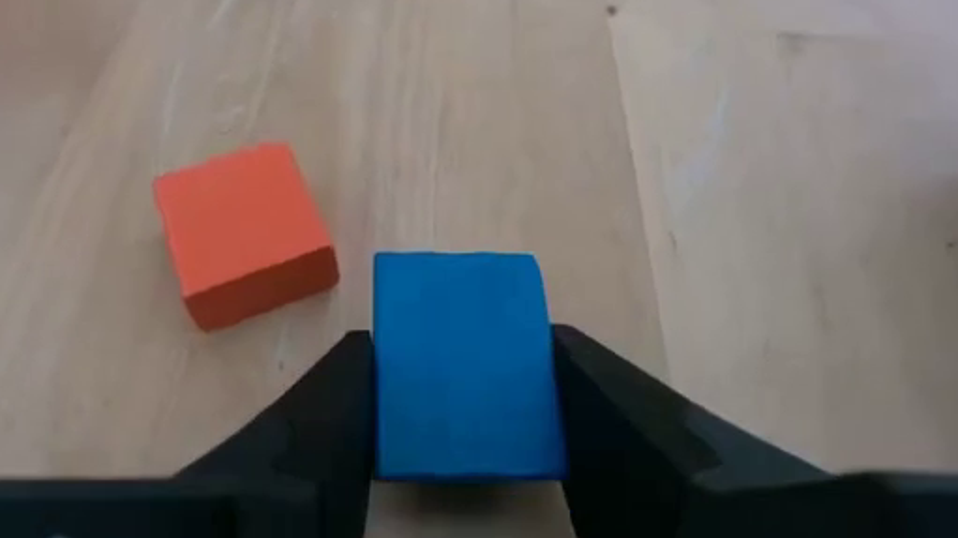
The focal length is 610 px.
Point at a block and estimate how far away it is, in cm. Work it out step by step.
Location: (462, 334)
Edges: (466, 253), (471, 480)
Span in the image = √((471 - 466)² + (480 - 253)²) = 227 px
Physical span ≈ 3.8 cm
Distance = focal length × physical span / span in the image = 610 × 3.8 / 227 = 10.2 cm
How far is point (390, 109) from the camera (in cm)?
15.7
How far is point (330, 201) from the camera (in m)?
0.140
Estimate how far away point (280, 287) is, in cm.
11.9
